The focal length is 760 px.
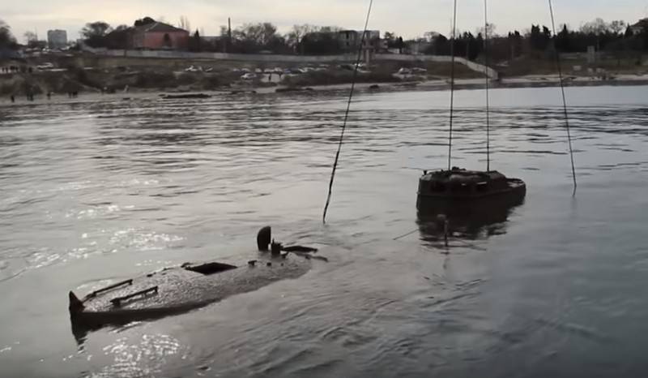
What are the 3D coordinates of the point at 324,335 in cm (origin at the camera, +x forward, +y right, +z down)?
(1252, 1, 240)

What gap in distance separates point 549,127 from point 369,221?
35102 millimetres

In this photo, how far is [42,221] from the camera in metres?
22.7

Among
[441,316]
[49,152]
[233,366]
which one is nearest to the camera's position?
[233,366]

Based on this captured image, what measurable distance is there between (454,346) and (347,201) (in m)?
13.4

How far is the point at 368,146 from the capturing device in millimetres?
43281

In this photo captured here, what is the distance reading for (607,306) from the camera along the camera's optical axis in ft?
45.8

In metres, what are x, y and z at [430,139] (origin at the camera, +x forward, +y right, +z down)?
(46.19, 6.44, -3.01)

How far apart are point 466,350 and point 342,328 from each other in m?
2.13

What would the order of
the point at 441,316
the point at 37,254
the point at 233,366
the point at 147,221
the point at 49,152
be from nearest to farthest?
1. the point at 233,366
2. the point at 441,316
3. the point at 37,254
4. the point at 147,221
5. the point at 49,152

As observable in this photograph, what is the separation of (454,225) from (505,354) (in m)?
9.41

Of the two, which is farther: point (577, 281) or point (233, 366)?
point (577, 281)

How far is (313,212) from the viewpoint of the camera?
2344 centimetres

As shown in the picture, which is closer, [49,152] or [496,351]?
[496,351]

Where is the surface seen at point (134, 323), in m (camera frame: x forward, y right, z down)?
(12.74, -3.16, 2.24)

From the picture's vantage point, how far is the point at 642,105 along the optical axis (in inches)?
3068

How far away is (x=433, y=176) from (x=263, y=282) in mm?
9922

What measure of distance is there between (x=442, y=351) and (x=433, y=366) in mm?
539

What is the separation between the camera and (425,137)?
47.3 m

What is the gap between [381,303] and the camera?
1402 centimetres

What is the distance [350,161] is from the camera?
36.1 meters

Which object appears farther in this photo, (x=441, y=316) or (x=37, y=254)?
(x=37, y=254)

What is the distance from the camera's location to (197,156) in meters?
38.8
